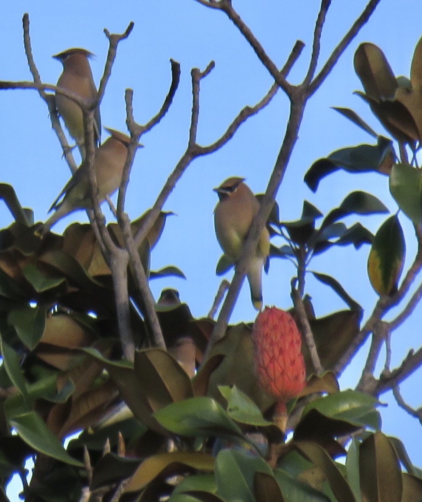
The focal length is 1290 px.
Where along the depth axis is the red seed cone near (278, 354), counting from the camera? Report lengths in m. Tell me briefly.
Depth: 1.23 m.
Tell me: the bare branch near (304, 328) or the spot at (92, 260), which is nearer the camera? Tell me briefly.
The bare branch near (304, 328), I think.
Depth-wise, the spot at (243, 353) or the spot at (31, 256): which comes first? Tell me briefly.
The spot at (243, 353), I think.
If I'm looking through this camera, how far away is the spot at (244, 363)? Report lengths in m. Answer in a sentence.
I'd estimate 1.43 m.
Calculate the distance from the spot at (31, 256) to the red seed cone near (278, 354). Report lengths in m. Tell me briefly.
Just about 0.59 m.
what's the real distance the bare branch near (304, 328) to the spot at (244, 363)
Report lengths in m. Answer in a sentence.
I'd say 0.11 m.
